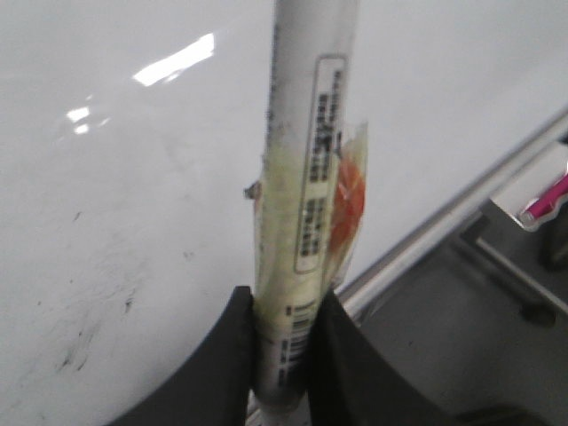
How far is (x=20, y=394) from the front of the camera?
6.91 inches

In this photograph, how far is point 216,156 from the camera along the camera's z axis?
7.73 inches

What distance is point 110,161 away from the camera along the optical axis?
0.174 m

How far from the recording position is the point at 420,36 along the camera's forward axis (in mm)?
238

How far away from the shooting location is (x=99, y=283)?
0.597ft

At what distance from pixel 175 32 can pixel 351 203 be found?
11.7cm

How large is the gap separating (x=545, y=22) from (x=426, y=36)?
0.111 meters

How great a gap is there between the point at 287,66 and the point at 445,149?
228 mm

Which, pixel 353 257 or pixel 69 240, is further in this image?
pixel 353 257

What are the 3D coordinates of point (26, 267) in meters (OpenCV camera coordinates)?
(-0.098, 0.027, 0.167)

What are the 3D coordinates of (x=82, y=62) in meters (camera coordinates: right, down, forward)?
(-0.074, -0.048, 0.161)

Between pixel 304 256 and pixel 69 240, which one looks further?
pixel 69 240

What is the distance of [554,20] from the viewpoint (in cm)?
29.7

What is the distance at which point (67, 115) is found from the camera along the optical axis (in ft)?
0.533

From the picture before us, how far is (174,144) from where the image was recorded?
0.185 m

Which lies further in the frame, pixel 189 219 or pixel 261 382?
pixel 189 219

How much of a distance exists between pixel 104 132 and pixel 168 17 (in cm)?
5.1

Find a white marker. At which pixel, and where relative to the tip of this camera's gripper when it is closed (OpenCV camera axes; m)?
[306, 177], offset (0.004, -0.036, -0.045)
